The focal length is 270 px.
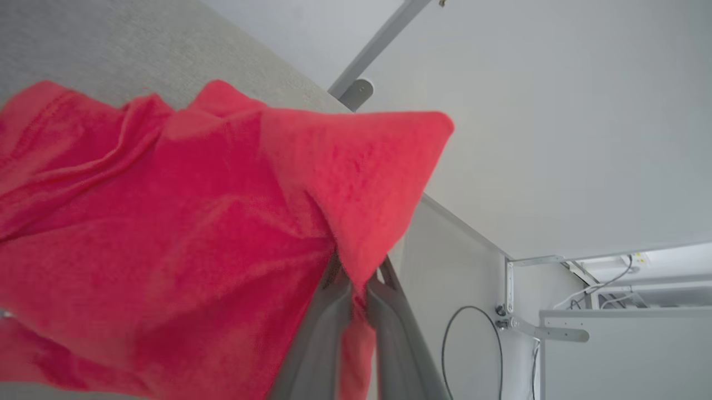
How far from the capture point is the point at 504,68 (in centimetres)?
49.3

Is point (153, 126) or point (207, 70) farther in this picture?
point (207, 70)

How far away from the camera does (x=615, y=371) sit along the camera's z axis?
2.383 feet

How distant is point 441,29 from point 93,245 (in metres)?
0.537

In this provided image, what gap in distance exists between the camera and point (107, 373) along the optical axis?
134 mm

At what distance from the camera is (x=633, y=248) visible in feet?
2.624

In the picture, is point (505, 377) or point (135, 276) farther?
point (505, 377)

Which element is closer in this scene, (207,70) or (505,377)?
(207,70)

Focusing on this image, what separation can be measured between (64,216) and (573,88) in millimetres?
703

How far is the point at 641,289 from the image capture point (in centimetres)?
119.5

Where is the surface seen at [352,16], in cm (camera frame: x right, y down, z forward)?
(-0.2, -27.9, 41.0)

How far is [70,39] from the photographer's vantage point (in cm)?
17.8

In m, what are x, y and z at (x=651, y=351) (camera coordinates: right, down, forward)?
(0.802, 0.406, 0.687)

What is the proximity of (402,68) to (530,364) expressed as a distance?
1.054 metres

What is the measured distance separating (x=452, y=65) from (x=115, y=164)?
537mm

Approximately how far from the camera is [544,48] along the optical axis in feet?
1.477

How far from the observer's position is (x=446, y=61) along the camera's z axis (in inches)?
20.13

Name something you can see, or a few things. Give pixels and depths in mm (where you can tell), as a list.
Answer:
- tabletop (139, 50): 207 mm
- metal bracket (547, 333): 905 mm
- garment (194, 222)
- black cable (444, 339)
